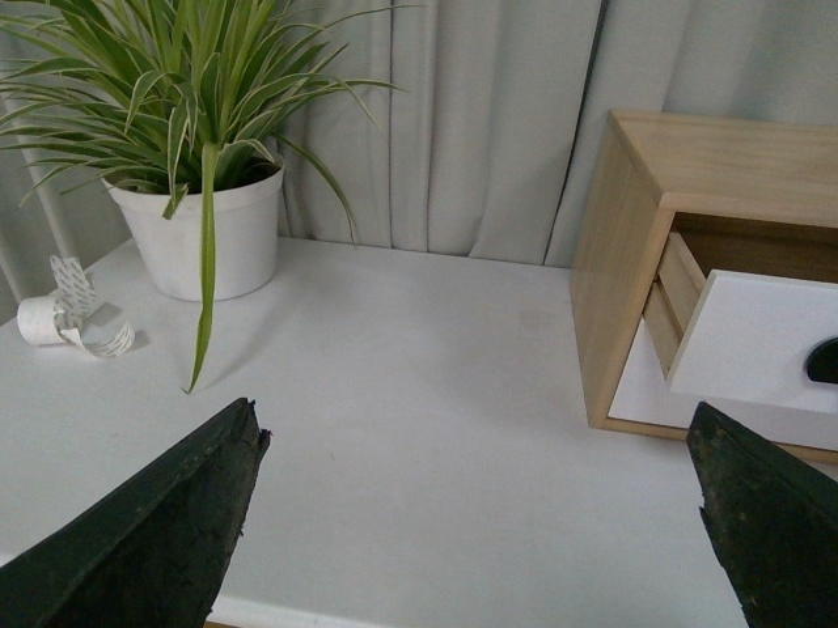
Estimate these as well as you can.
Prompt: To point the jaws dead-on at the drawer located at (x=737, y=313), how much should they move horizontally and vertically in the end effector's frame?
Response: right by 0.156 meters, then down by 0.064 meters

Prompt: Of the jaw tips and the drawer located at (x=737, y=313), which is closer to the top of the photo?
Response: the drawer located at (x=737, y=313)

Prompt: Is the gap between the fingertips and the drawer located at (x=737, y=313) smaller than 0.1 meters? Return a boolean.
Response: false

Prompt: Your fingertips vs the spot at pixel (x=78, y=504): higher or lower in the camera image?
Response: higher

